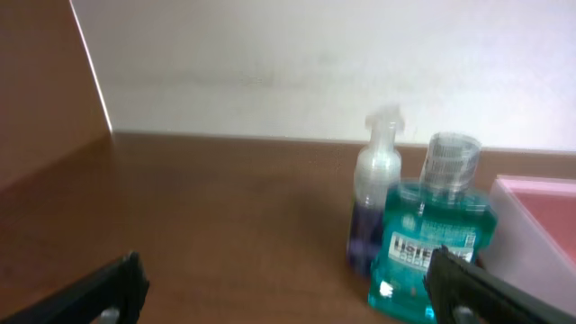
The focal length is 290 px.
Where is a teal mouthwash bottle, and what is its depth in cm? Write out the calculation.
Pixel: (438, 214)
Opposite edges: (388, 199), (475, 258)
Span in the image = √((475 − 388)² + (258 − 199)²) = 105 px
True span ≈ 7.7 cm
Distance from the camera = focal length × true span / span in the image = 290 × 7.7 / 105 = 21.3 cm
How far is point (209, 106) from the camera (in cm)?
65.5
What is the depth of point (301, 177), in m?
0.507
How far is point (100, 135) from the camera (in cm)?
69.3
